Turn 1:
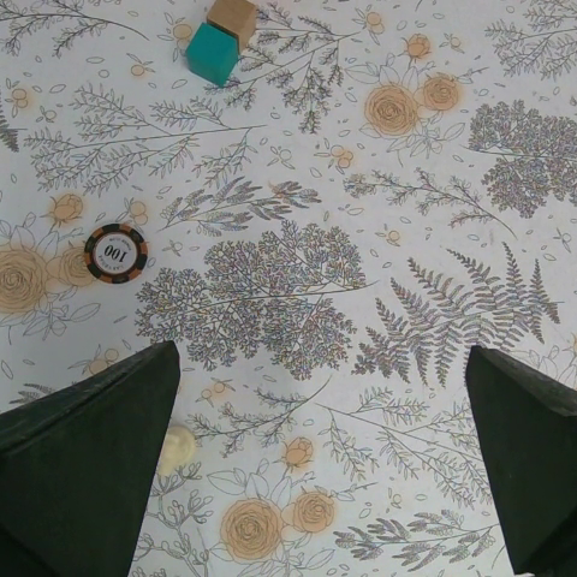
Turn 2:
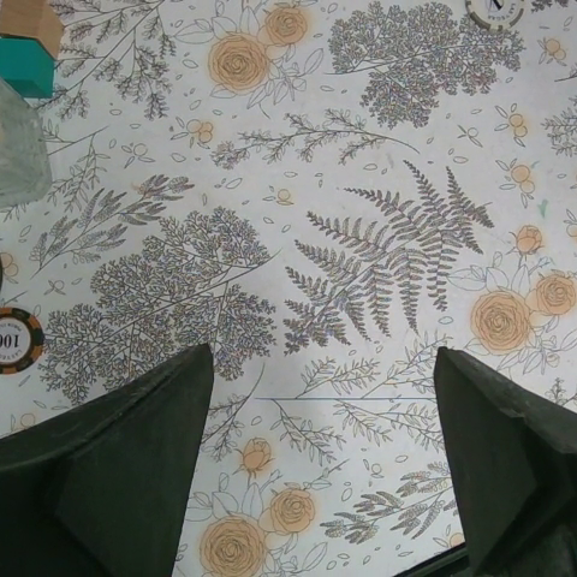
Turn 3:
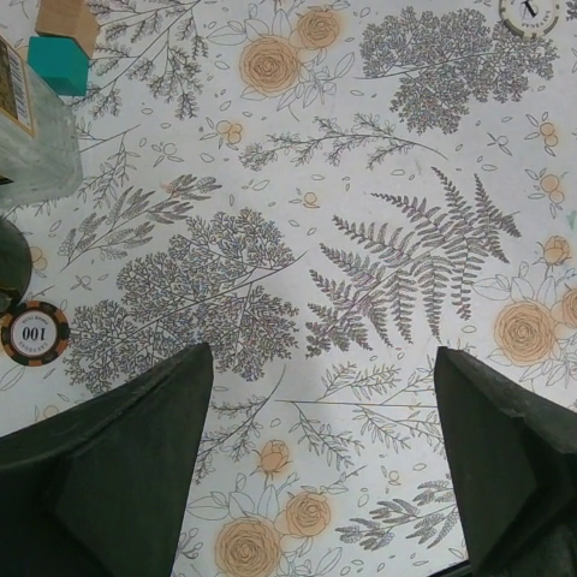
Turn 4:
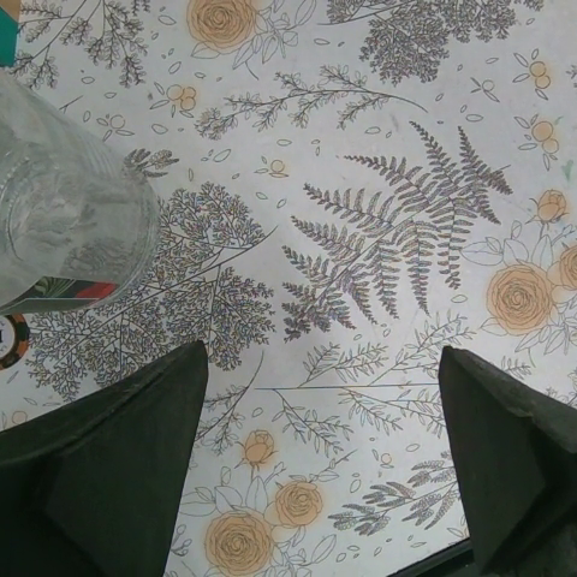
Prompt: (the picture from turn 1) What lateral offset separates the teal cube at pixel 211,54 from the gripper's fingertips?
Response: 7.5 cm to the left

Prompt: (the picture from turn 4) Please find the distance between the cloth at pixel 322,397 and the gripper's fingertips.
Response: 15.2 cm

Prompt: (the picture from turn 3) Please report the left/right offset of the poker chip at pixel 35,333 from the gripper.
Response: 17.6 cm to the left

